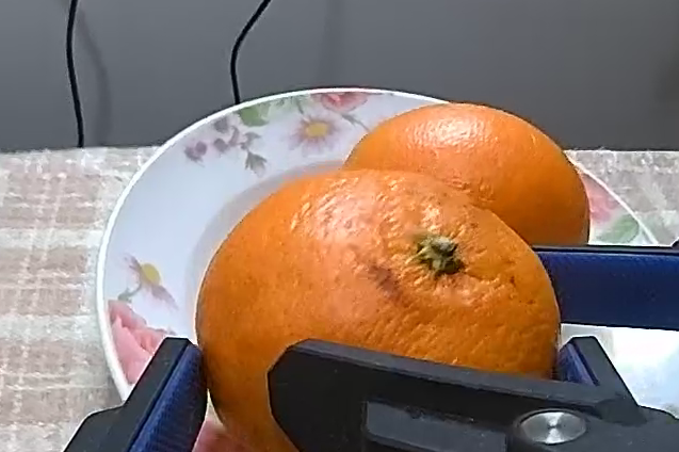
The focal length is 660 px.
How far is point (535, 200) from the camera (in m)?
0.18
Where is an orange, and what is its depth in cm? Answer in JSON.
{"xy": [479, 149], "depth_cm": 17.8}
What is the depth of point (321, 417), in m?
0.09
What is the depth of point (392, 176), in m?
0.12
